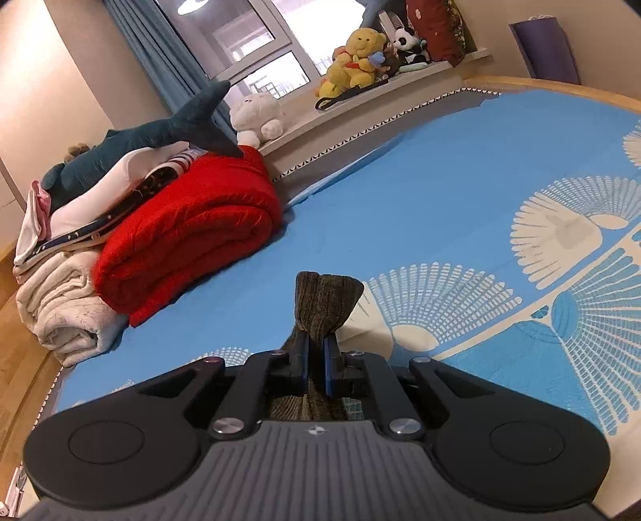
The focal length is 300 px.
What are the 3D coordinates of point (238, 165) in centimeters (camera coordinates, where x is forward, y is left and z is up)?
(76.6, 21.1, 28.2)

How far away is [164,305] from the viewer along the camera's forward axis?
78.3 cm

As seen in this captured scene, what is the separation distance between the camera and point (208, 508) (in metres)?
0.034

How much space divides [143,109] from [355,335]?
1.619 metres

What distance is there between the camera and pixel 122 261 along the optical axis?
26.33 inches

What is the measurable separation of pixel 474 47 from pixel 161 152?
1.238 m

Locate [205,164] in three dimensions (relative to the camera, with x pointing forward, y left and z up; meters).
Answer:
(0.753, 0.305, 0.290)

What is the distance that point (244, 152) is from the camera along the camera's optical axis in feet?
2.943

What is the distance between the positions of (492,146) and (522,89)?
39.0 cm

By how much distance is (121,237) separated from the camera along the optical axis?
65.9 centimetres

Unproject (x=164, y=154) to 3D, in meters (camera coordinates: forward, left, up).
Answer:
(0.796, 0.468, 0.353)

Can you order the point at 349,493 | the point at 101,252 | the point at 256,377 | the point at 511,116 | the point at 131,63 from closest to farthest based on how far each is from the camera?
1. the point at 349,493
2. the point at 256,377
3. the point at 511,116
4. the point at 101,252
5. the point at 131,63

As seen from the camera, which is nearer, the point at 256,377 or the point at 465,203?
the point at 256,377

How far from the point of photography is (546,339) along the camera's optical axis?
0.213 metres

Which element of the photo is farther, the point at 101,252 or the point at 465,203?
the point at 101,252

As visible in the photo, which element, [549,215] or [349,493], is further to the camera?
[549,215]

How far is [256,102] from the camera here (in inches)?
41.59

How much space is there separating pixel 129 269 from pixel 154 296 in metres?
0.115

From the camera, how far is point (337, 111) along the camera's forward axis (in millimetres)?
1019

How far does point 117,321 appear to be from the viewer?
807mm

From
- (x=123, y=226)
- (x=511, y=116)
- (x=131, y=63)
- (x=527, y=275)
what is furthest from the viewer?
(x=131, y=63)

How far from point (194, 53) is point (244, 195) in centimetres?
171.4

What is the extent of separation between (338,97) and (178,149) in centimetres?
73.0
